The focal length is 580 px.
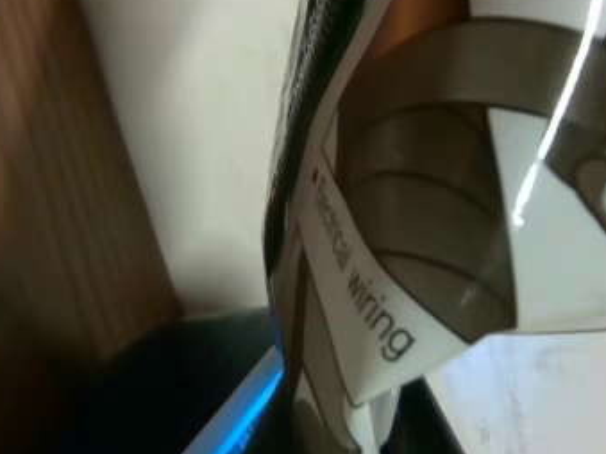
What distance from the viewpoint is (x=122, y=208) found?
243mm

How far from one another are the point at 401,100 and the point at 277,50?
0.558 feet

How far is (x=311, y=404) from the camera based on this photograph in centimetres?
7.3

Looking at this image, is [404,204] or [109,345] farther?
[109,345]

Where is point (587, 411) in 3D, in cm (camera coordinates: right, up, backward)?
(12.4, -8.1, -24.9)

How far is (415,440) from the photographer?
0.066m

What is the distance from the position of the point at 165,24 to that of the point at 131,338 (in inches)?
4.93

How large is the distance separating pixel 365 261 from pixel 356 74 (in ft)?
0.068

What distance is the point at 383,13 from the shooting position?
0.200 ft

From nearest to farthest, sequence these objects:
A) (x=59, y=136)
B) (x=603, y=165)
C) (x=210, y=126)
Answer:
(x=603, y=165), (x=59, y=136), (x=210, y=126)

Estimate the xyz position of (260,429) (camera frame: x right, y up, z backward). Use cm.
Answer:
(-0.5, -2.4, -7.1)

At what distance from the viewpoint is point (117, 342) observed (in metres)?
0.230

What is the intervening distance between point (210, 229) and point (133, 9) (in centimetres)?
9.5

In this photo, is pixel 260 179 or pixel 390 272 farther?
pixel 260 179

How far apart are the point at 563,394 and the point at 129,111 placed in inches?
8.71

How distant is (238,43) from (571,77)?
0.609 ft

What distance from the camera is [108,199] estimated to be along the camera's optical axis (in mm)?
235

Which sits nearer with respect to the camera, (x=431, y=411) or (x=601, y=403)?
(x=431, y=411)

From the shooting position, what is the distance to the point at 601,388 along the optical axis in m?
0.244

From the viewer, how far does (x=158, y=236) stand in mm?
264

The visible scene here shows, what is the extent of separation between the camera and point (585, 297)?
0.061 metres

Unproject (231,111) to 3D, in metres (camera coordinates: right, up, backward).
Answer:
(-0.028, 0.047, -0.234)

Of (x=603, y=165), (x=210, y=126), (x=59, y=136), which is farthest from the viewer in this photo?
(x=210, y=126)
